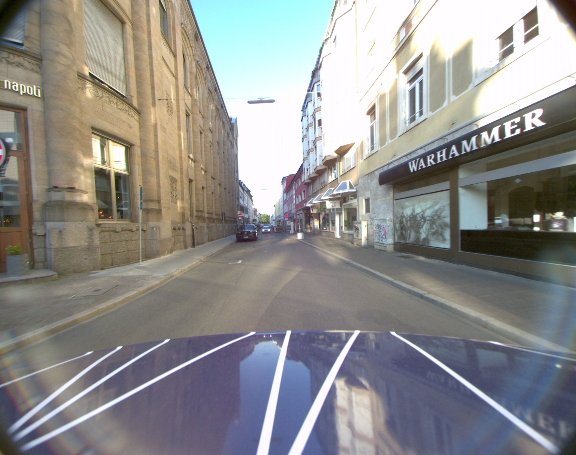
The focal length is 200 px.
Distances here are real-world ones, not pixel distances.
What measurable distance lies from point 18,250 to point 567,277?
14.1 meters

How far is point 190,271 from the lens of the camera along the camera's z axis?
26.4 ft

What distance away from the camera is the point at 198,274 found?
7.42 metres

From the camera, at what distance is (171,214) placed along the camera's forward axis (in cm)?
1182

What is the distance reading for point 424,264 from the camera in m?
7.26

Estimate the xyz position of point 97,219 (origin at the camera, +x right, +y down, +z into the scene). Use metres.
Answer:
(-7.43, -0.38, 7.83)

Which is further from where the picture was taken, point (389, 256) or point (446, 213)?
point (389, 256)

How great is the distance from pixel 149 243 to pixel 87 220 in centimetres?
284

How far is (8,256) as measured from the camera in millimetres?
6202

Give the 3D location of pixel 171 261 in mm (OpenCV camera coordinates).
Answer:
(-5697, 1518, 9802)

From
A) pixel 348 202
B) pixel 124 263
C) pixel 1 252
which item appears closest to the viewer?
pixel 1 252

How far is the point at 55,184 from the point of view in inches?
256

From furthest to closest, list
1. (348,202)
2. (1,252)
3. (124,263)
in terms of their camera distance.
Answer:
1. (348,202)
2. (124,263)
3. (1,252)

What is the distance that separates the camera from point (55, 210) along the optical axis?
6.40 meters

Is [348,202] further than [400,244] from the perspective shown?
Yes

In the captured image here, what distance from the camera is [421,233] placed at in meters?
7.62

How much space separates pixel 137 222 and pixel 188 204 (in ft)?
20.2

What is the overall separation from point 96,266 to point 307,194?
23913mm

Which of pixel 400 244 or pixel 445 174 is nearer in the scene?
pixel 445 174

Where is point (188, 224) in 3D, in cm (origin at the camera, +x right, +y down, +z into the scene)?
(-693, -39, 1395)

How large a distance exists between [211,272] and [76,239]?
4427mm

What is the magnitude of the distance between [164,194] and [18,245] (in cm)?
535

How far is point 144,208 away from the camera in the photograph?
9620 millimetres
